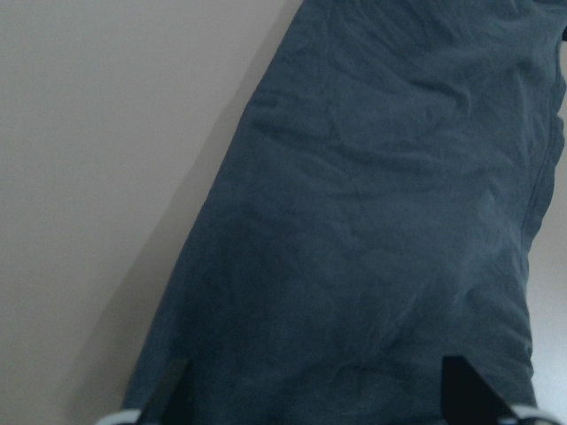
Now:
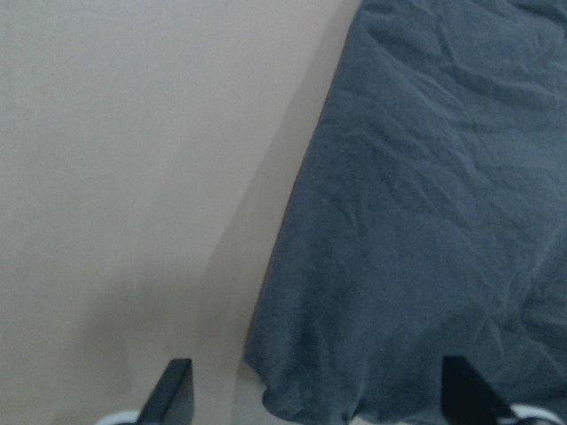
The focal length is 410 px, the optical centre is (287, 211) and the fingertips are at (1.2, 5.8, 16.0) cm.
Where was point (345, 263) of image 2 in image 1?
[213, 326]
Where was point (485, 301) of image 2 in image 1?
[341, 351]
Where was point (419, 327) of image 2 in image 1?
[280, 377]
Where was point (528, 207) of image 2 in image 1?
[398, 265]
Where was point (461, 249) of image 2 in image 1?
[324, 308]
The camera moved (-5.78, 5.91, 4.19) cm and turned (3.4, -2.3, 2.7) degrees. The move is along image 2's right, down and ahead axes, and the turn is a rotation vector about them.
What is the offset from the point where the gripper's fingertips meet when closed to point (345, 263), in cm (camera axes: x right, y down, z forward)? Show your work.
In image 1: (213, 326)
Lens distortion: small
Without the rotation = (213, 326) rotated by (-3.4, 2.3, -2.7) degrees = (235, 355)
Parallax in x = 235 - 345 = -110 px
Pixels from centre = 235 - 287 = -52 px
Depth = (focal length × move right - pixels from centre × move ahead) / parallax = (410 × (-5.78) - (-52) × 4.19) / (-110) = (-2369.8 - (-217.88)) / (-110) = -2151.92 / (-110) = 19.6 cm
Right of the camera = (x - centre x) × depth / focal length = (345 - 287) × 19.6 / 410 = 2.8 cm
Down from the camera = (y - centre y) × depth / focal length = (263 - 211) × 19.6 / 410 = 2.5 cm
From the fingertips = (right, down, depth) - fingertips = (2.8, 2.5, 19.6) - (1.2, 5.8, 16.0) = (1.6, -3.3, 3.6) cm
Between the fingers? no
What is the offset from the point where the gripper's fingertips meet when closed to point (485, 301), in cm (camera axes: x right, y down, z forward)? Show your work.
In image 1: (341, 351)
Lens distortion: small
Without the rotation = (341, 351) rotated by (-3.4, 2.3, -2.7) degrees = (367, 377)
Parallax in x = 367 - 485 = -118 px
Pixels from centre = 367 - 287 = 80 px
Depth = (focal length × move right - pixels from centre × move ahead) / parallax = (410 × (-5.78) - 80 × 4.19) / (-118) = (-2369.8 - 335.2) / (-118) = -2705 / (-118) = 22.9 cm
Right of the camera = (x - centre x) × depth / focal length = (485 - 287) × 22.9 / 410 = 11.1 cm
Down from the camera = (y - centre y) × depth / focal length = (301 - 211) × 22.9 / 410 = 5.0 cm
From the fingertips = (right, down, depth) - fingertips = (11.1, 5.0, 22.9) - (1.2, 5.8, 16.0) = (9.9, -0.8, 6.9) cm
Between the fingers? no
